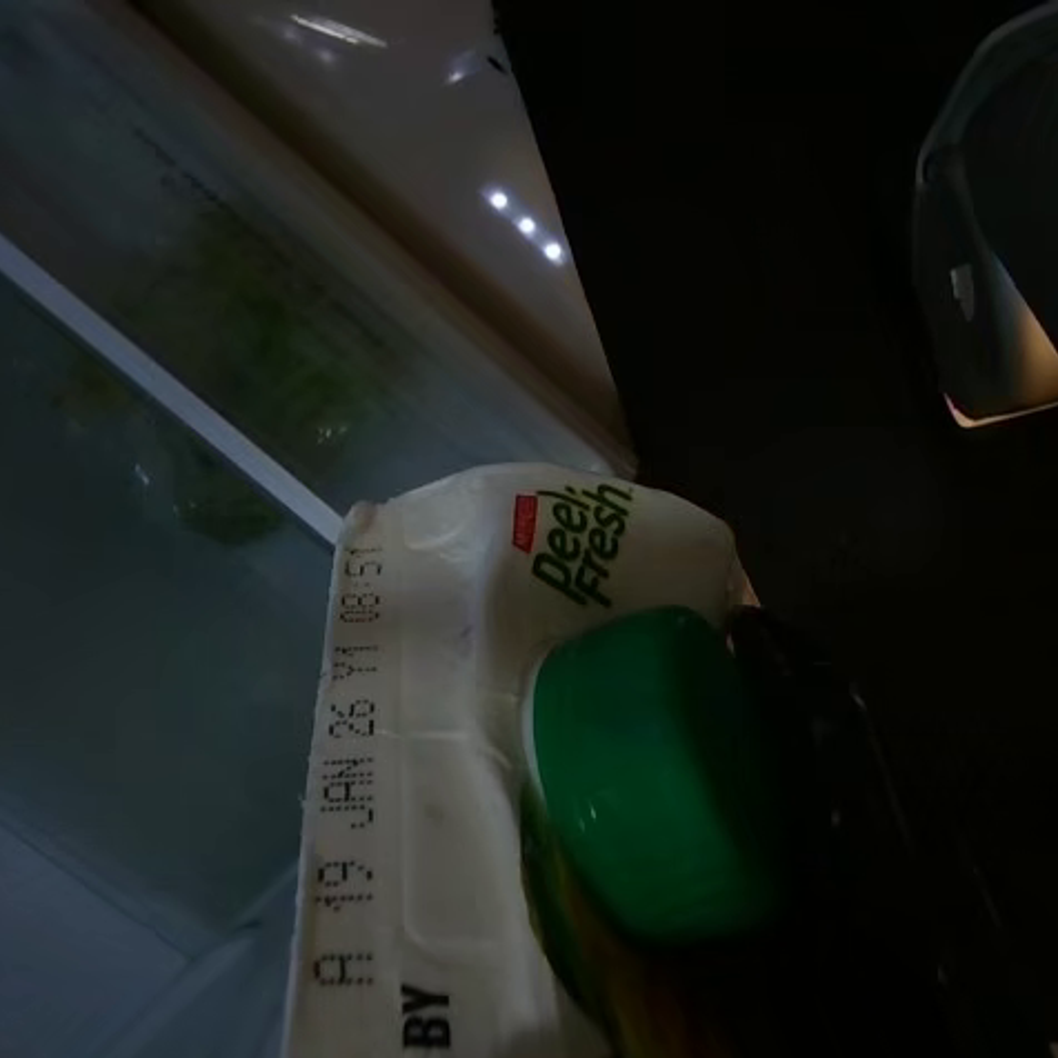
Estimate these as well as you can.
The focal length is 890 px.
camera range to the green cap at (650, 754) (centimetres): 6.6
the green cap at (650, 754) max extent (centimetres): 2.5
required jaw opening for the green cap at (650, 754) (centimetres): 1.8
